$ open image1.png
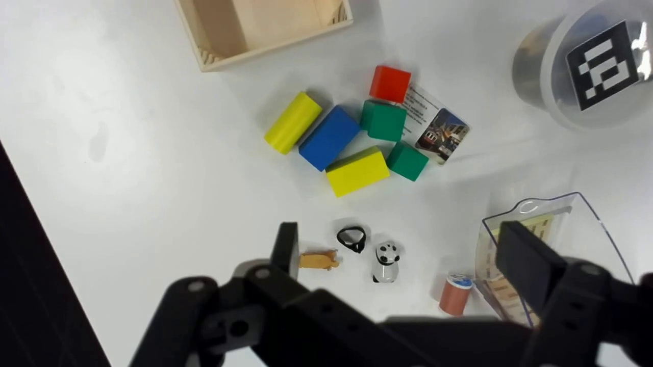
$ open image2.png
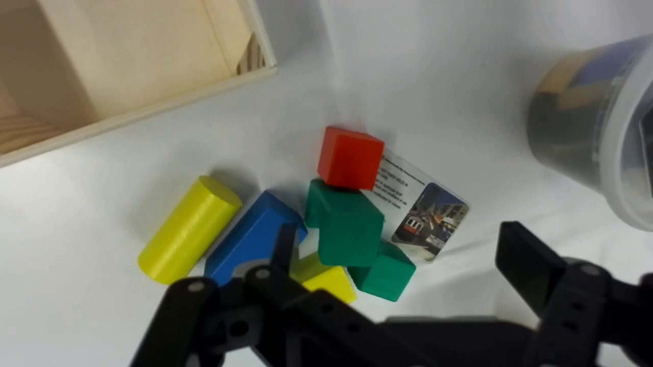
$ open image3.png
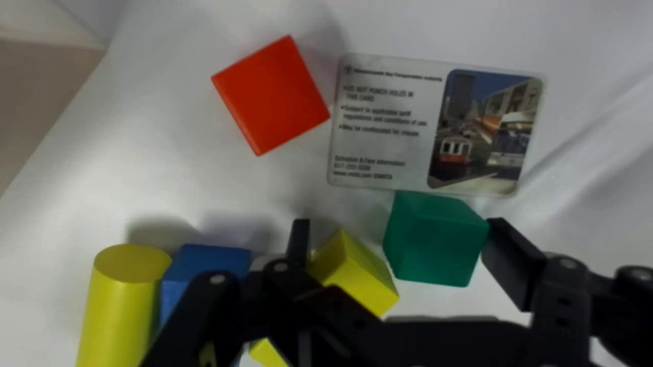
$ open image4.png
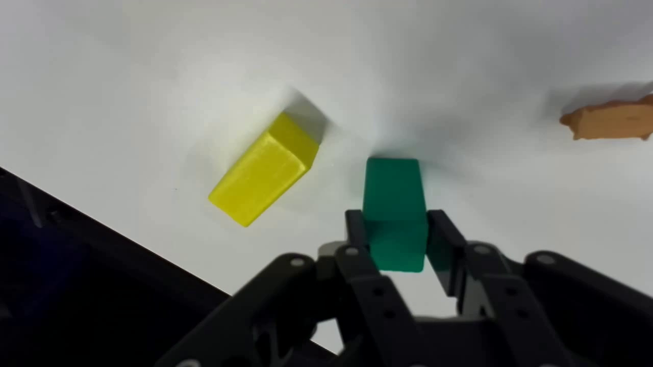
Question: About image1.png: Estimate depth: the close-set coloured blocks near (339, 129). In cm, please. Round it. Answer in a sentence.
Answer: That's 36 centimeters.

